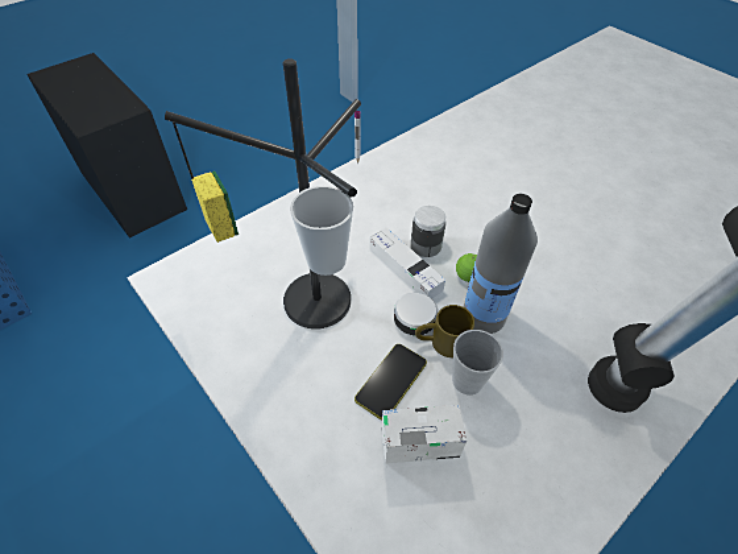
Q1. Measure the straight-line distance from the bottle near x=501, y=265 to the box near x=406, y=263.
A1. I'd say 10.2 inches.

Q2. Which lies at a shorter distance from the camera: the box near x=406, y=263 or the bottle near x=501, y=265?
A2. It looks like the bottle is nearer.

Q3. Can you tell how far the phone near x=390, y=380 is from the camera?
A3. Estimated at 35.8 inches.

